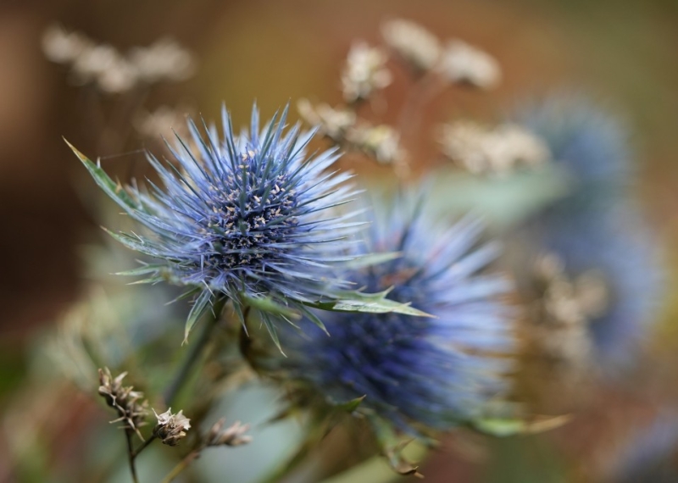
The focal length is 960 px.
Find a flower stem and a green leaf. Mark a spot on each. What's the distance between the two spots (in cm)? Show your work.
Flower stem: pixel (193, 354), depth ≈ 11.6 cm
Green leaf: pixel (367, 304), depth ≈ 10.5 cm
Gap across the image ≈ 2.2 cm
Depth gap = 11.6 − 10.5 = 1.1 cm
Distance = √(gap across the image² + depth gap²) = √(2.2² + 1.1²) = 2.5 cm
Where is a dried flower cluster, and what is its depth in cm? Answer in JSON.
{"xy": [115, 62], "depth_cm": 14.5}
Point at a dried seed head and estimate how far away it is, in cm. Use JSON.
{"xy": [566, 310], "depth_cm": 16.1}
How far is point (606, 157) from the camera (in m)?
0.205
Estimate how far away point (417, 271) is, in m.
0.123
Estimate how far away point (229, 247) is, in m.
0.107
